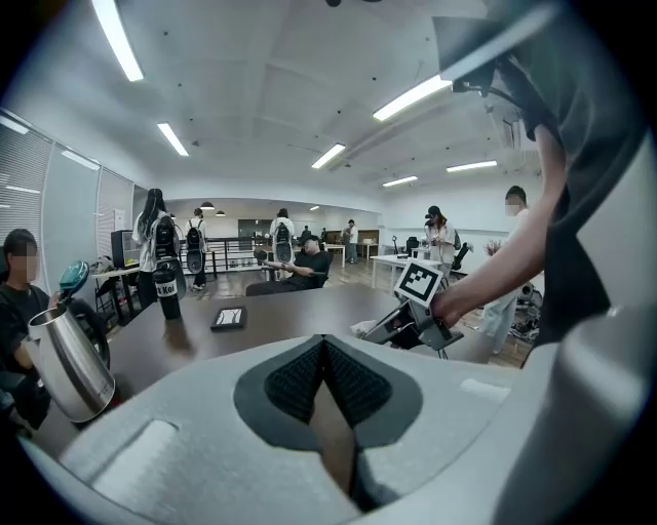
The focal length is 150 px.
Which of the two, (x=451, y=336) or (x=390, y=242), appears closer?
(x=451, y=336)

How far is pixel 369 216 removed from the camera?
21.402 feet

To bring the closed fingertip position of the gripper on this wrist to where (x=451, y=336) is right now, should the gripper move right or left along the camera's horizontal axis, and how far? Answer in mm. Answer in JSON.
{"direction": "right", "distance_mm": 214}

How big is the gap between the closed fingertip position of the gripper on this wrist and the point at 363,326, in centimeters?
23.4

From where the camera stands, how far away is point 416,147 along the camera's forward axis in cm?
325.1

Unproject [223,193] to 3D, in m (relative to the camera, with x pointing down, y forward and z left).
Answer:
(-1.849, 3.654, 2.817)

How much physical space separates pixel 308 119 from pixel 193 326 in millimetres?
4100

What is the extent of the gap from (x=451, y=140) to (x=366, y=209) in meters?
3.82

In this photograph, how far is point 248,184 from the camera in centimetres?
393.7

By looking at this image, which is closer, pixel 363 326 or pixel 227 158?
pixel 363 326

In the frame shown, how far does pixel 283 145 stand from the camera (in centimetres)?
363.2

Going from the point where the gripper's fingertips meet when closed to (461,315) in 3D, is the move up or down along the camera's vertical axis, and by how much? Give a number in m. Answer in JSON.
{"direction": "down", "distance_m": 0.047}

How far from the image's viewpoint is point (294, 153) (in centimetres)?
409.4

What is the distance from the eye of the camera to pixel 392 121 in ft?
8.34

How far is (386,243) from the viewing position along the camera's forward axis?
6.40 m

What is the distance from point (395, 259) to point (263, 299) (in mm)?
2095

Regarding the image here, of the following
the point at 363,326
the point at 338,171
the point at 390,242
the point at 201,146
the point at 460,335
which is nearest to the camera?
the point at 460,335

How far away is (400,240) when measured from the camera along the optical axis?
5.93m

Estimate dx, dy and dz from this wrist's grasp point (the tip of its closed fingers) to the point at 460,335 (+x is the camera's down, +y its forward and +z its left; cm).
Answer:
(8.1, 9.7, -23.0)

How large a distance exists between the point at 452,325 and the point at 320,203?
5299 mm

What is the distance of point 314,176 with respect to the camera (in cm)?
481.1

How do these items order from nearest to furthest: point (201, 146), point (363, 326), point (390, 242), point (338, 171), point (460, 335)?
point (460, 335) → point (363, 326) → point (201, 146) → point (338, 171) → point (390, 242)

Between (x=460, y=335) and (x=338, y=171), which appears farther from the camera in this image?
(x=338, y=171)

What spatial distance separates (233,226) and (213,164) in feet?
7.99

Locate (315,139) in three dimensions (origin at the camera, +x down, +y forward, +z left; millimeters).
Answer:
(-3158, 3480, 254)

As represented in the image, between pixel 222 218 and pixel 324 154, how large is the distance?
4460 mm

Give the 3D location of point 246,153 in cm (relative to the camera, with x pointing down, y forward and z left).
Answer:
(-307.2, 366.8, 225.0)
